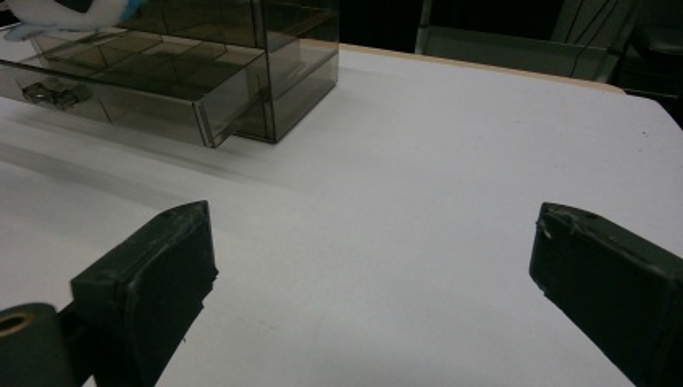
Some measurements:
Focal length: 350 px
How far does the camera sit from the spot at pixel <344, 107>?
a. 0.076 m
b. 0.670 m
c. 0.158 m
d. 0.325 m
d. 0.325 m

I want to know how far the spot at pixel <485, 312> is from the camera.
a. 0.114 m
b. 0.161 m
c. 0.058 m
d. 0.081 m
b. 0.161 m

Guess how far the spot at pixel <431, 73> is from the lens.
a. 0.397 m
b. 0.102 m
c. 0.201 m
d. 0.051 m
a. 0.397 m

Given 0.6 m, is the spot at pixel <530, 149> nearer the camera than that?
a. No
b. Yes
b. Yes

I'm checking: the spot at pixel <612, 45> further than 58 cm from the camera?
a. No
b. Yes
b. Yes

